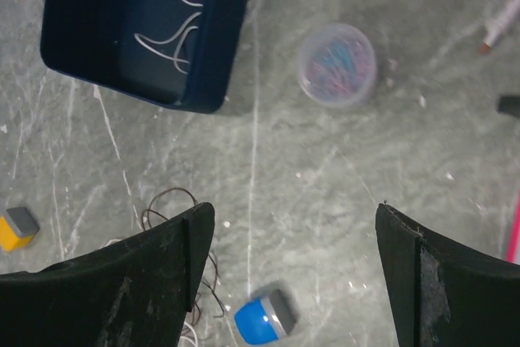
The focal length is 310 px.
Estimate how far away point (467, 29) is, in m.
0.249
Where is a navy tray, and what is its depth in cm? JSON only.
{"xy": [92, 50], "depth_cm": 35.7}
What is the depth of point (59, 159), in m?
0.401
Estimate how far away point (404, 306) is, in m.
0.106
